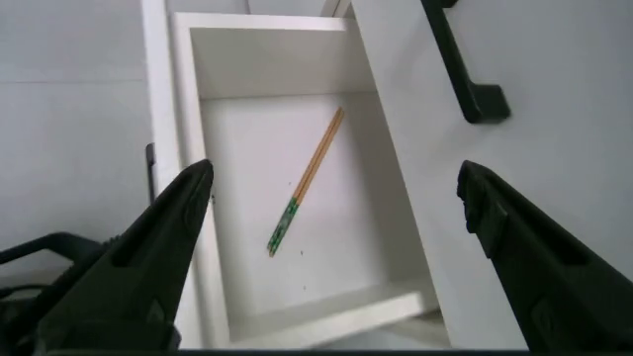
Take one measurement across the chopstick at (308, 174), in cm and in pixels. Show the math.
Actual size ≈ 23.5 cm
Endpoints: (269, 252), (342, 110)
Size in the image = √((342 - 269)² + (252 - 110)²) = 160 px
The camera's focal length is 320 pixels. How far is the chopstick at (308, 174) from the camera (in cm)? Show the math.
Distance = focal length · actual size / size in the image = 320 · 23.5 / 160 = 47.0 cm
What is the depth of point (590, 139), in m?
0.14
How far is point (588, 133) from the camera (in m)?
0.14
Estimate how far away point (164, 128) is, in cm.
28.3
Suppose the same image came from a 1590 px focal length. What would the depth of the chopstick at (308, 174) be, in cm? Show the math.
Distance = focal length · actual size / size in the image = 1590 · 23.5 / 160 = 233.5 cm
